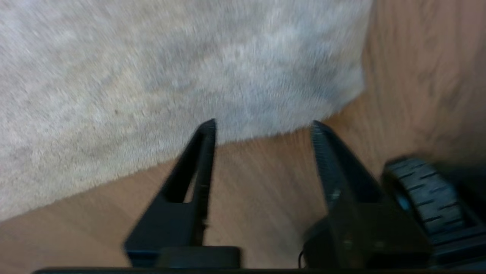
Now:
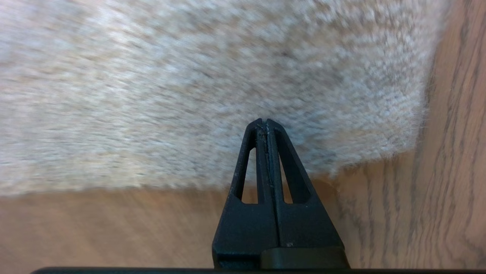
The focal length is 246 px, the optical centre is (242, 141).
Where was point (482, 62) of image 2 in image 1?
[396, 47]
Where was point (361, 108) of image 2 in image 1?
[349, 78]
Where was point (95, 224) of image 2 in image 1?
[222, 169]
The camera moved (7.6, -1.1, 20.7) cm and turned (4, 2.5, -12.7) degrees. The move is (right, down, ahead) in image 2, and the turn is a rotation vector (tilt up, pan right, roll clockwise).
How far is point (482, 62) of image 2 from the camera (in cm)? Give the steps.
In image 1: (396, 47)
Lens distortion: small
Without the rotation = (396, 47) rotated by (-4, -2.5, 12.7) degrees = (393, 101)
Parallax in x = 393 − 482 = -89 px
Pixels from centre = 393 − 242 = 151 px
Depth = (focal length × move right − pixels from centre × move ahead) ÷ parallax = (246 × 7.6 − 151 × 20.7) ÷ (-89) = (1869.6 − 3125.7) ÷ (-89) = -1256.1 ÷ (-89) = 14.1 cm
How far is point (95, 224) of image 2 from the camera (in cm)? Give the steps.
In image 1: (222, 169)
Lens distortion: small
Without the rotation = (222, 169) rotated by (-4, -2.5, 12.7) degrees = (203, 180)
Parallax in x = 203 − 95 = 108 px
Pixels from centre = 203 − 242 = -39 px
Depth = (focal length × move right − pixels from centre × move ahead) ÷ parallax = (246 × 7.6 − (-39) × 20.7) ÷ 108 = (1869.6 − (-807.3)) ÷ 108 = 2676.9 ÷ 108 = 24.8 cm
